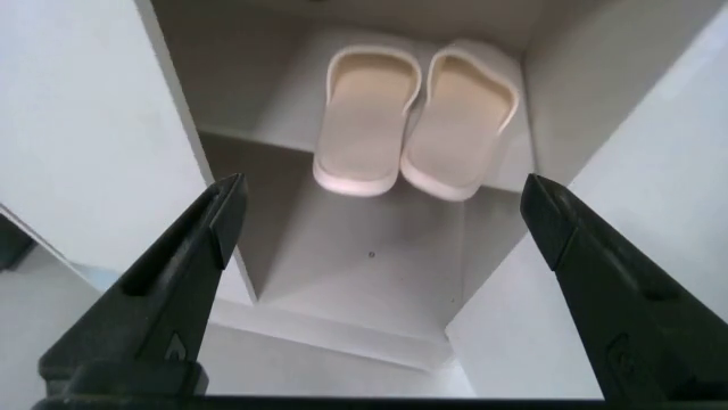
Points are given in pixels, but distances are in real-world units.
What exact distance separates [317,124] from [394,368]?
1.194ft

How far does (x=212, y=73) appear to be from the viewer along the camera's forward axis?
39.3 centimetres

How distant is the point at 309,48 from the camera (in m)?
0.42

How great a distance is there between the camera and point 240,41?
1.385ft

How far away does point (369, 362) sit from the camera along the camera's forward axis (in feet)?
1.75

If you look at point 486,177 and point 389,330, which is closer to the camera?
point 486,177

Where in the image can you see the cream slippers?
(453,128)

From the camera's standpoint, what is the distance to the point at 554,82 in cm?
35.2

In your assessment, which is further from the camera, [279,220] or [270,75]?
[279,220]

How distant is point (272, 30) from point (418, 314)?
1.312 feet

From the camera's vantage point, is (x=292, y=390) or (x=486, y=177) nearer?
(x=486, y=177)

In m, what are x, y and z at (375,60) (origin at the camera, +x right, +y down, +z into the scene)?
(0.013, -0.143, 0.370)

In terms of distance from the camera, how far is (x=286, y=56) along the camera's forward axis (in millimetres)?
413

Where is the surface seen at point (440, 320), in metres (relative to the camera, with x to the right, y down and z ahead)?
(0.104, 0.156, 0.496)

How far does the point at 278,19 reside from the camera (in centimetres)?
44.7

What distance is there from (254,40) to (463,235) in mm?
378

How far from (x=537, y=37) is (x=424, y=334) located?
0.39m

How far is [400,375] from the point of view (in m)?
0.53
